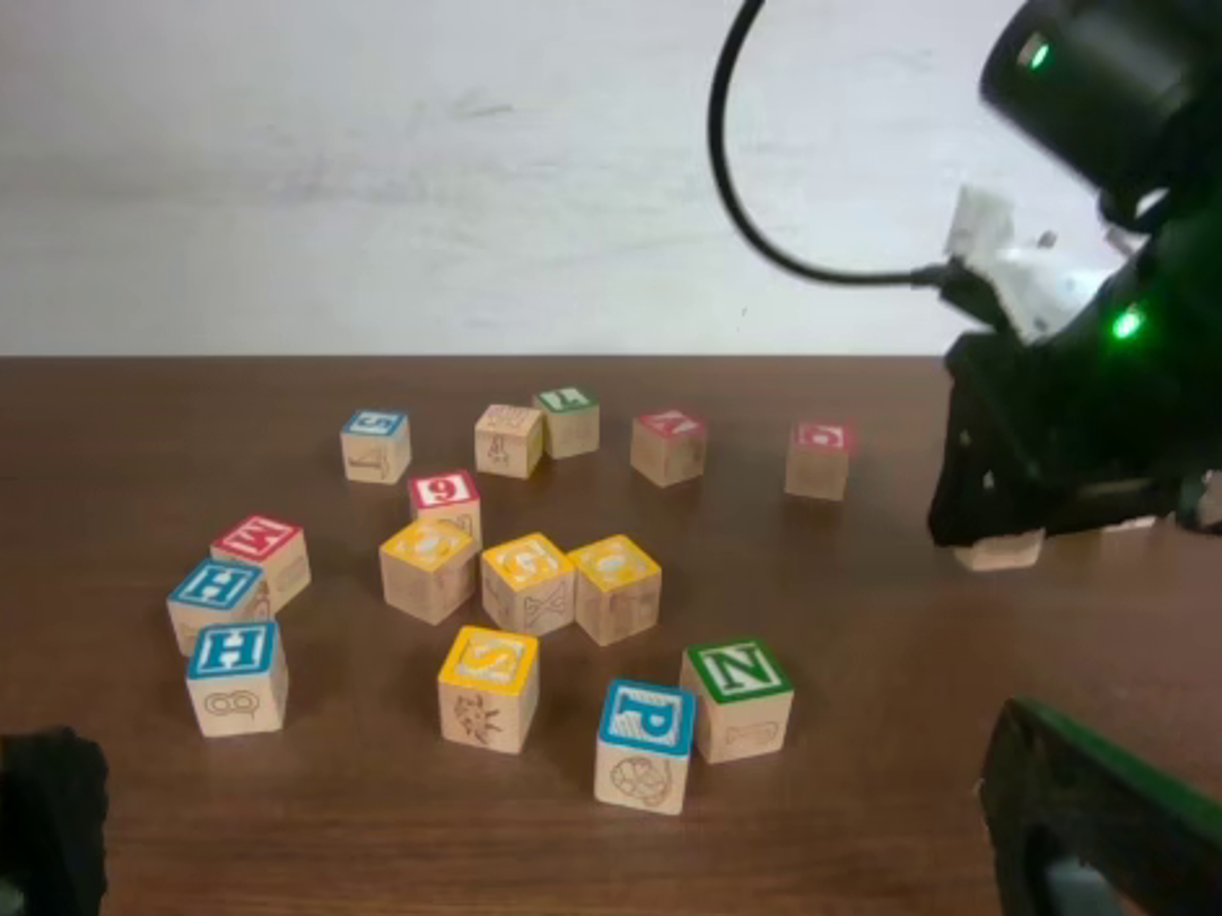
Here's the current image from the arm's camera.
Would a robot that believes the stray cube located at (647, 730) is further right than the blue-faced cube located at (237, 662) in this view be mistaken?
no

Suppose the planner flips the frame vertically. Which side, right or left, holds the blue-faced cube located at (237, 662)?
left

